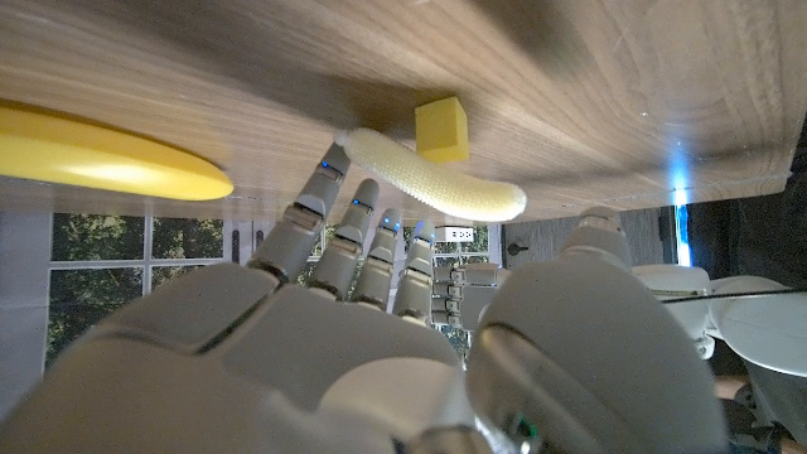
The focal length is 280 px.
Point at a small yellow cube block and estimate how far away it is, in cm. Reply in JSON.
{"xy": [443, 129], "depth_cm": 15.1}
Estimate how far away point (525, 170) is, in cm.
31.1
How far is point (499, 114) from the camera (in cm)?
18.0
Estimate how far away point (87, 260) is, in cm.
48.7
